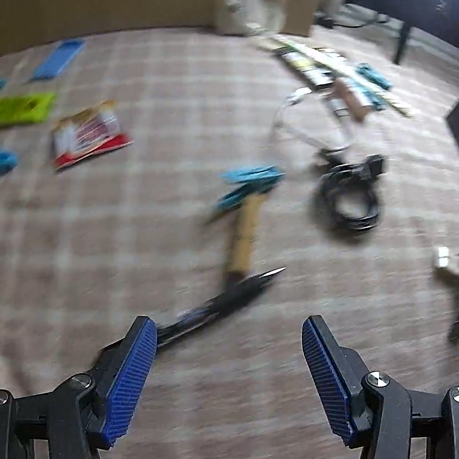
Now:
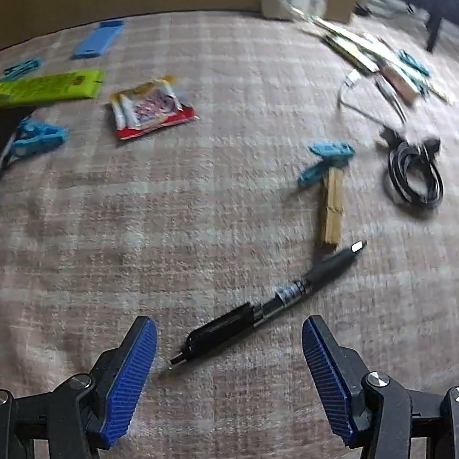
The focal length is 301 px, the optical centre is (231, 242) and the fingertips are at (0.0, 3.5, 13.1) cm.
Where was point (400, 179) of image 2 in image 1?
[332, 201]
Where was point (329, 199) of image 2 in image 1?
[243, 225]
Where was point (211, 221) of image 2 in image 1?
[129, 245]
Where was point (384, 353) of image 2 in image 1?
[298, 381]
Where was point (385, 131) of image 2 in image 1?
[322, 150]
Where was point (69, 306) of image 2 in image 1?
[10, 318]
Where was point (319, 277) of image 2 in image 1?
[224, 304]
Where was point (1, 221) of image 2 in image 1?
out of view
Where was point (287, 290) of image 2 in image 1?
[193, 315]
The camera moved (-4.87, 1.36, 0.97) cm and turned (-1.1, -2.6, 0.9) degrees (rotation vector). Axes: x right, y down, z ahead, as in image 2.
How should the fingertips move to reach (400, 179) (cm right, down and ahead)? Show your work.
Same point in image 1: (332, 201)
Lens distortion: too large to triangulate
Depth by eye ≈ 21.1 cm
Right of the camera ≈ 13.7 cm
Down from the camera ≈ -5.1 cm
From the fingertips = (right, down, depth) − fingertips = (13.7, -5.1, 21.1) − (0.0, 3.5, 13.1) = (13.7, -8.6, 8.0) cm
Is that point where the fingertips would close? no
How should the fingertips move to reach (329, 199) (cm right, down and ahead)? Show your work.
Same point in image 1: (243, 225)
Lens distortion: small
With the camera's turn undone = (243, 225) rotated by (1.1, 2.6, -0.9) degrees = (256, 219)
Parallax in x = 256 − 329 = -73 px
Pixels from centre = 256 − 231 = 25 px
Depth = (focal length × move right − pixels from centre × move ahead) / parallax = (301 × (-4.87) − 25 × 0.97) / (-73) = (-1465.87 − 24.25) / (-73) = -1490.12 / (-73) = 20.4 cm
Right of the camera ≈ 7.0 cm
Down from the camera ≈ -3.1 cm
From the fingertips = (right, down, depth) − fingertips = (7.0, -3.1, 20.4) − (0.0, 3.5, 13.1) = (7.0, -6.6, 7.3) cm
Is that point where the fingertips would close? no
